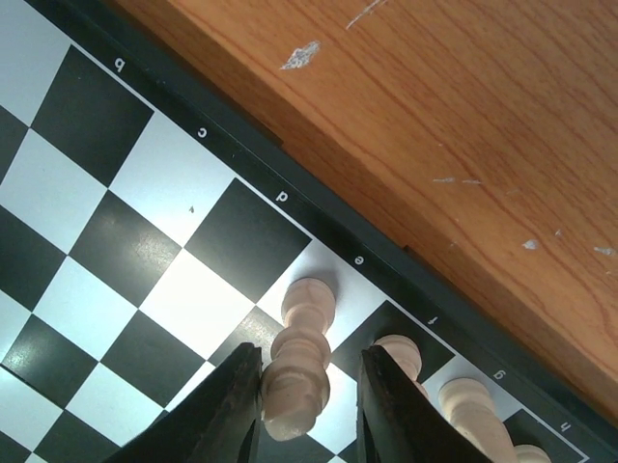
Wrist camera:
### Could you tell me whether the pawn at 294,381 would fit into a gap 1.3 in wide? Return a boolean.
True

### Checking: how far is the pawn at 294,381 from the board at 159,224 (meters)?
0.073 m

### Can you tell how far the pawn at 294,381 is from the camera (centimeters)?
8.3 cm

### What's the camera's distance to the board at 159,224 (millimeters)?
127 mm

